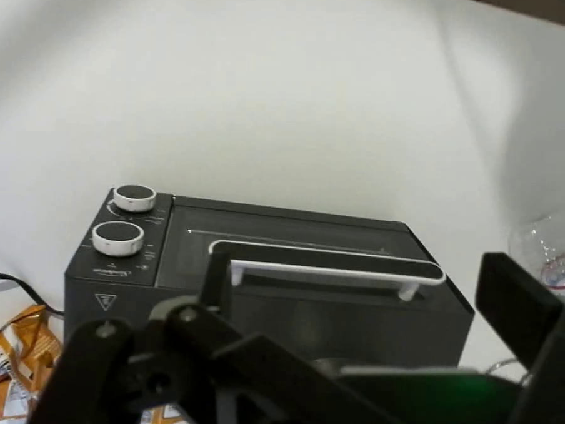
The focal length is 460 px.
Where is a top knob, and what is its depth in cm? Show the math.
Position in the image: (134, 197)
Opposite edges: (113, 198), (155, 198)
Span in pixels = 155 − 113 = 42 px
Real span ≈ 4.1 cm
Distance from the camera = focal length × real span / span in pixels = 460 × 4.1 / 42 = 44.9 cm
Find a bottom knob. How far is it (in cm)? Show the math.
Position in the image: (117, 236)
Opposite edges: (92, 239), (143, 239)
Span in pixels = 143 − 92 = 51 px
Real span ≈ 4.2 cm
Distance from the camera = focal length × real span / span in pixels = 460 × 4.2 / 51 = 37.9 cm
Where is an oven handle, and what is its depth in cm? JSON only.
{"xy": [370, 267], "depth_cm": 38.7}
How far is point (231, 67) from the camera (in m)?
0.509
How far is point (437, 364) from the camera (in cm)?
42.9
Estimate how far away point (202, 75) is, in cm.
50.8
